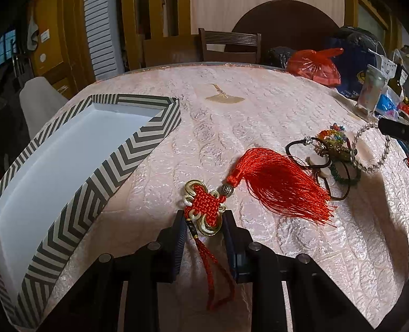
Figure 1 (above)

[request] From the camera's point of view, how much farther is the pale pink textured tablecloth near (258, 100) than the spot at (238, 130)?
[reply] Roughly 0.077 m
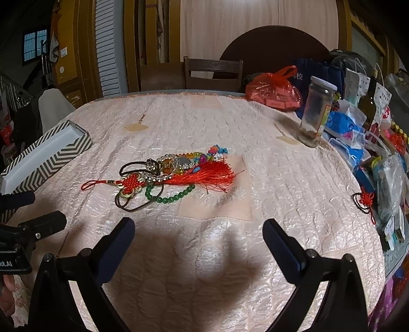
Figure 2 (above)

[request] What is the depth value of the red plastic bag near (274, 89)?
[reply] Roughly 0.463 m
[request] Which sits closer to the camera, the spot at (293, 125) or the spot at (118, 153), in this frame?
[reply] The spot at (118, 153)
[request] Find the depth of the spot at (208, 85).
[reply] Roughly 0.909 m
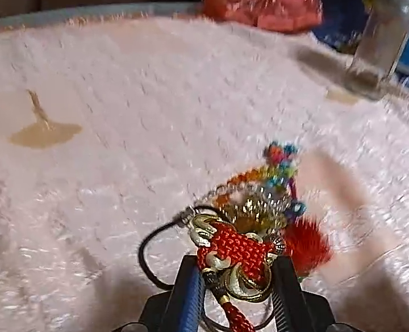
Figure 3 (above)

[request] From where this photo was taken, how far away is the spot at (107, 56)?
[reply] Roughly 0.450 m
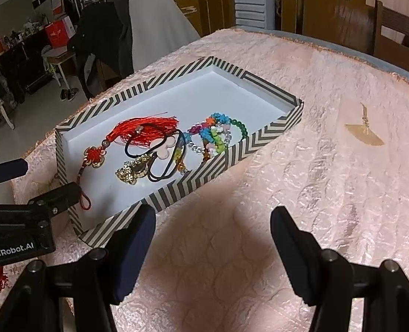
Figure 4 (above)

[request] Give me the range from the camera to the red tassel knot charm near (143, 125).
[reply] Roughly 0.343 m
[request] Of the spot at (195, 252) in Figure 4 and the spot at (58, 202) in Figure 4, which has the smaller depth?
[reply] The spot at (58, 202) in Figure 4
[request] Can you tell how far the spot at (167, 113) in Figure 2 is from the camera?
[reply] Roughly 0.428 m
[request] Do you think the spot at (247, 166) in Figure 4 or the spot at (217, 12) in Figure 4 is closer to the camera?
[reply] The spot at (247, 166) in Figure 4
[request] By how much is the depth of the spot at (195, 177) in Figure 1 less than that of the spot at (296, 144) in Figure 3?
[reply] 0.196 m
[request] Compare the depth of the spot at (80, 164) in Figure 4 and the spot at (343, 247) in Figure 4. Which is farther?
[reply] The spot at (80, 164) in Figure 4
